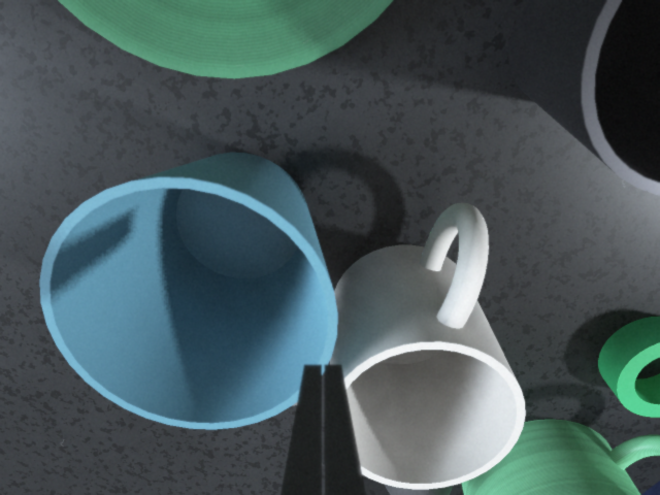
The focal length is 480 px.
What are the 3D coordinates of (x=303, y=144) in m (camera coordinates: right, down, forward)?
(-0.011, -0.045, 0.208)

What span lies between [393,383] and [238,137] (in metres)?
0.140

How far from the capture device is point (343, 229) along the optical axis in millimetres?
225

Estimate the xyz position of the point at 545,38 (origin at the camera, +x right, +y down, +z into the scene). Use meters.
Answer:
(0.064, -0.063, 0.143)

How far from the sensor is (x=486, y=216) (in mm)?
220

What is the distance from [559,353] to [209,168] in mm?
205

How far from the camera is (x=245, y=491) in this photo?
303 mm

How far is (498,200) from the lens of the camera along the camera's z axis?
0.217 metres

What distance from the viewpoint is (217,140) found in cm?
20.8

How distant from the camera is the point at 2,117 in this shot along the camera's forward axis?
0.675 ft

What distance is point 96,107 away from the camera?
20.3 cm

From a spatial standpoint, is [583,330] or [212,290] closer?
[212,290]

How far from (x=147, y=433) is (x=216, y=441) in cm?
4.0

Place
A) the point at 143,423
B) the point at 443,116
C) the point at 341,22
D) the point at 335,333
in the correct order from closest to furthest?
the point at 335,333
the point at 341,22
the point at 443,116
the point at 143,423

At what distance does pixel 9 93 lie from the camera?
20.1cm

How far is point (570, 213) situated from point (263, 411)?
16.1cm

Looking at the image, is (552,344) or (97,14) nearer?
(97,14)
